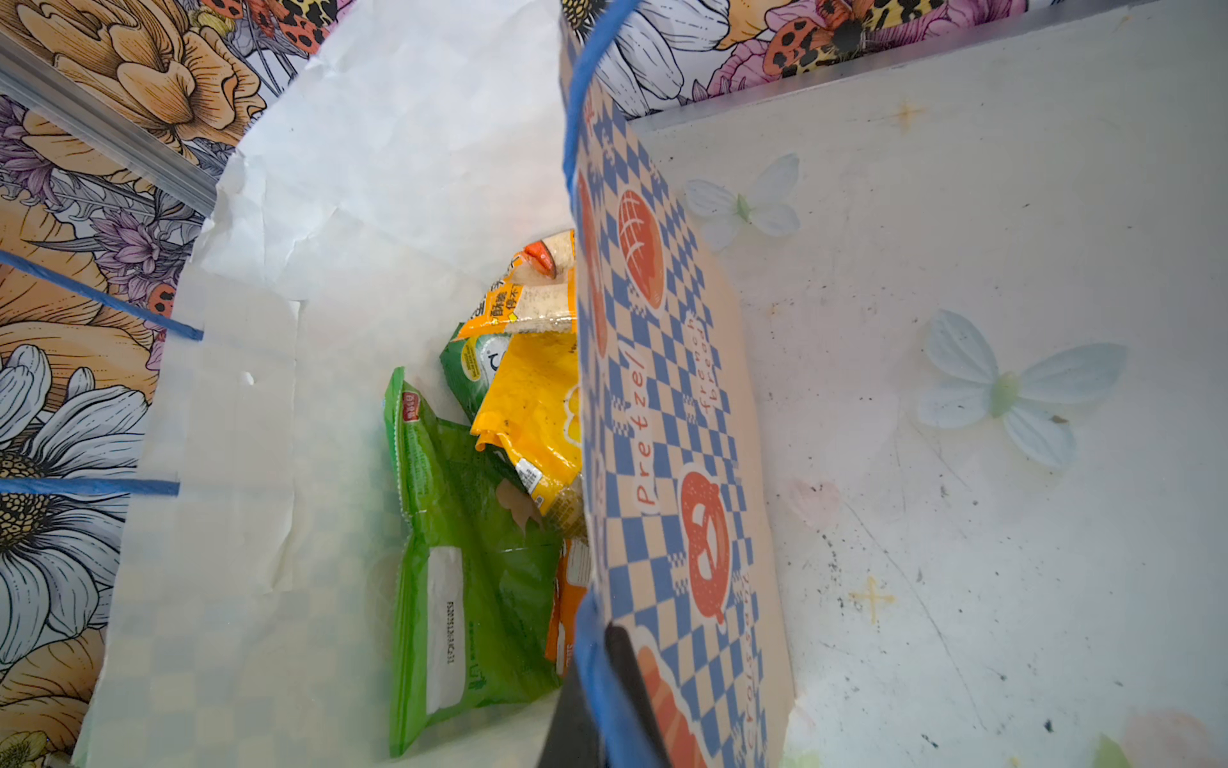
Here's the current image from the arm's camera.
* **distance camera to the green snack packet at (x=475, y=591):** 233 millimetres
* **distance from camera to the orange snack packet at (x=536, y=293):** 230 millimetres
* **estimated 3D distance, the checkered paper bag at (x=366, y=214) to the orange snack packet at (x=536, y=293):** 103 millimetres
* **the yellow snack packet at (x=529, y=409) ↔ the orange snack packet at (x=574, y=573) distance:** 104 millimetres
